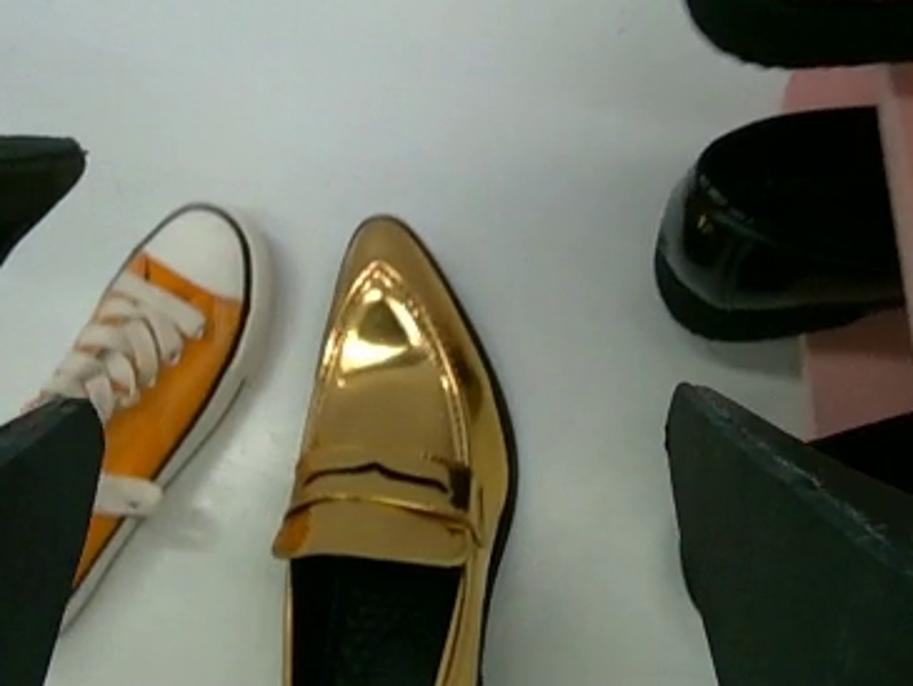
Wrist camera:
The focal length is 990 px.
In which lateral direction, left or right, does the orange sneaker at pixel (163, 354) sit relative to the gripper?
left
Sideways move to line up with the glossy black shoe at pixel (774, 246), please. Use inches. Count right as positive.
5.8
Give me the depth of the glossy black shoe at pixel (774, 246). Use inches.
15.3
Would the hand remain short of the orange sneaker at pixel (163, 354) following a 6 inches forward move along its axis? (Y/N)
Y
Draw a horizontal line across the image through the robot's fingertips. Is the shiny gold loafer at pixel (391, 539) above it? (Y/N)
N
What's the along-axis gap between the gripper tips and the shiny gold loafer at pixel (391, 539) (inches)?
3.8
